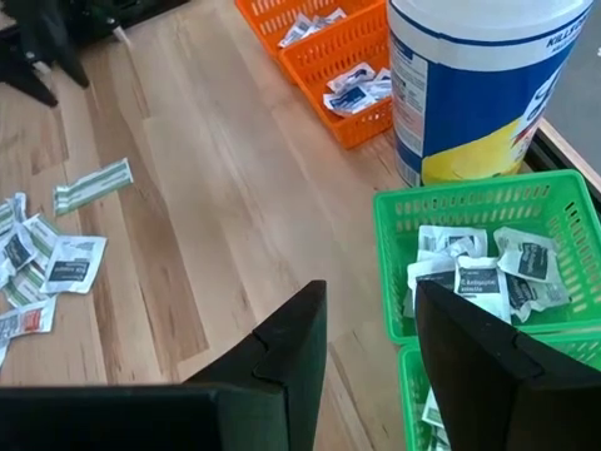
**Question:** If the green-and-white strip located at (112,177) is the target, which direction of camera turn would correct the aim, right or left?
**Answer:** Left.

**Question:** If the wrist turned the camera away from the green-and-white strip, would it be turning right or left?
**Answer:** Right.

